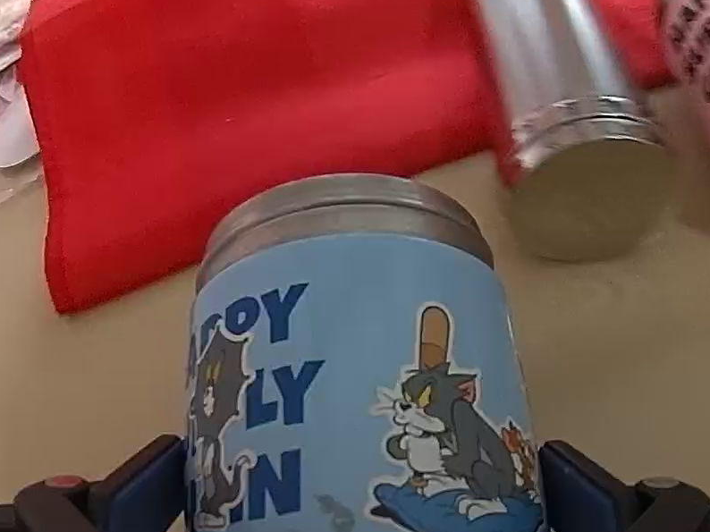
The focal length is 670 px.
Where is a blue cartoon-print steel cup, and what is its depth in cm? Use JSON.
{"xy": [360, 476], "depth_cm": 10.9}
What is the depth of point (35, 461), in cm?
23.5
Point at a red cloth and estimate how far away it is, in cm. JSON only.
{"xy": [271, 20], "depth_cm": 32.4}
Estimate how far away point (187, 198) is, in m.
0.282
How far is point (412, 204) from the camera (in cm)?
14.2
